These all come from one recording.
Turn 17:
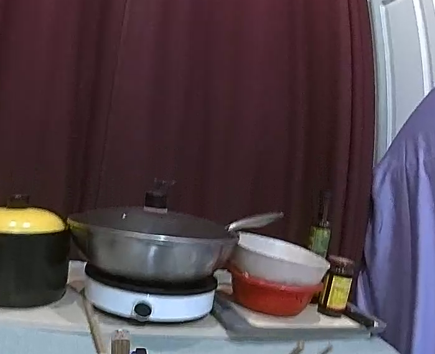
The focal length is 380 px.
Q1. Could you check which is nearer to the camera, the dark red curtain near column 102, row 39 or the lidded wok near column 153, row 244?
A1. the lidded wok

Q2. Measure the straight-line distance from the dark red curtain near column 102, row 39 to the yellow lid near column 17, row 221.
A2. 637 millimetres

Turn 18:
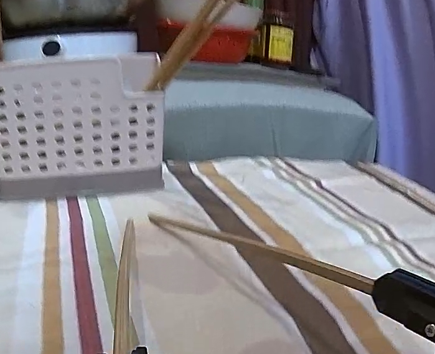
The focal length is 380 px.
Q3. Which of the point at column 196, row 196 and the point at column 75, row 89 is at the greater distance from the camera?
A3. the point at column 196, row 196

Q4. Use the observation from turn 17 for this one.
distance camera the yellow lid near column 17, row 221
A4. 597 millimetres

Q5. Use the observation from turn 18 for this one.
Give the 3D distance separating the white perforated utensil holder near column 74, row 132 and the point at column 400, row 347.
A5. 339 millimetres

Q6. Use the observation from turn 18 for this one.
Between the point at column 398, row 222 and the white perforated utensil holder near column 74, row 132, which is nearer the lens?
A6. the white perforated utensil holder near column 74, row 132

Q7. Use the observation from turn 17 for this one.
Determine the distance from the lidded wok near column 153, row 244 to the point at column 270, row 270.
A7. 253 millimetres

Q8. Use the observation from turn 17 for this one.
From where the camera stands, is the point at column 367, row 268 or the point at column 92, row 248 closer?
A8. the point at column 92, row 248

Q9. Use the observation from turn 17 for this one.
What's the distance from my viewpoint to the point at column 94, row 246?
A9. 609 millimetres

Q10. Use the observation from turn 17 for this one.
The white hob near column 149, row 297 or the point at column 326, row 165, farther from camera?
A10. the point at column 326, row 165

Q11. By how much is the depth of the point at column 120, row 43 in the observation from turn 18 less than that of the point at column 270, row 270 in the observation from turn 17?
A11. 102 millimetres

